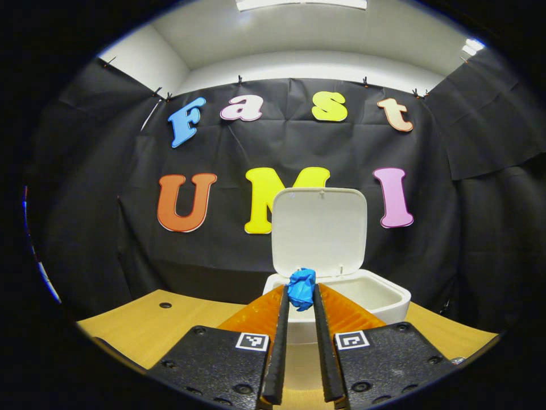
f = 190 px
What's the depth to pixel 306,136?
0.741 m
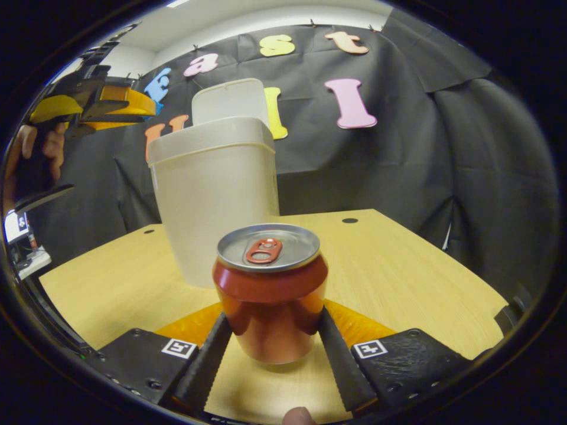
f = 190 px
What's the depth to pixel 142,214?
0.918 m
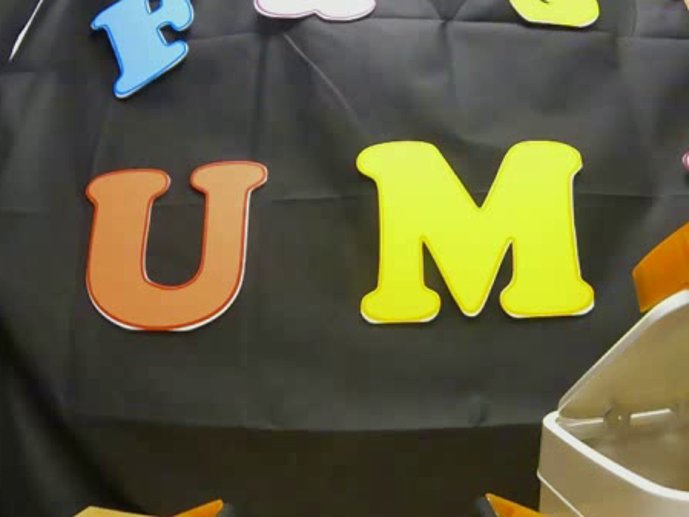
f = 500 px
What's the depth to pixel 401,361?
0.619 m
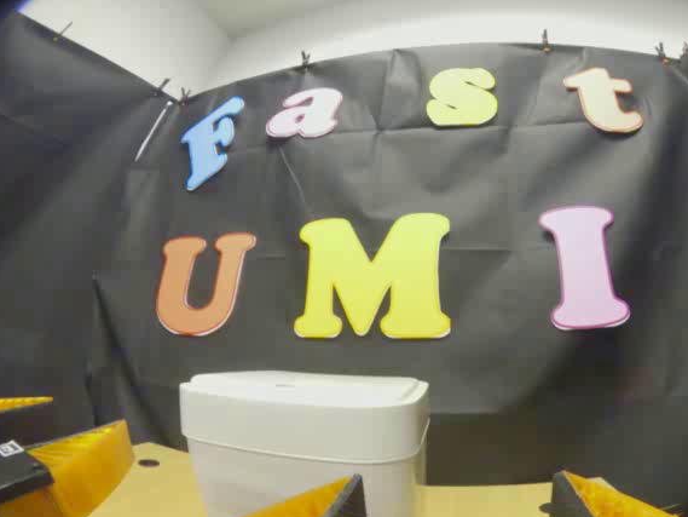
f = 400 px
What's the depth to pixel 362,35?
1.618 m
